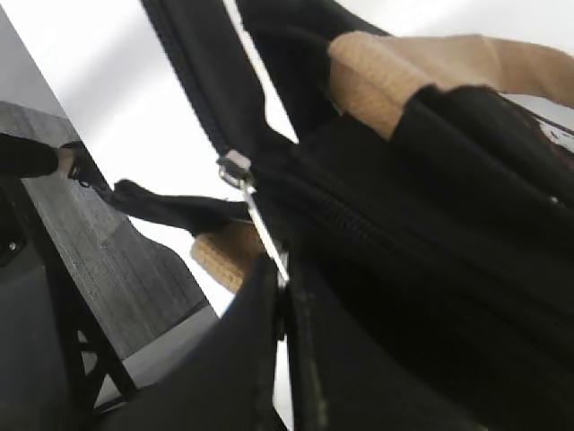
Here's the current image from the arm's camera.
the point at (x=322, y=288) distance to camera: 0.097 metres
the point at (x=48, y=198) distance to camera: 1.503 metres
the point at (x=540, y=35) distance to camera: 0.271 metres
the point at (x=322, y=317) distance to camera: 0.086 metres
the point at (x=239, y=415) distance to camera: 0.057 metres
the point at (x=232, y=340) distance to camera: 0.078 metres
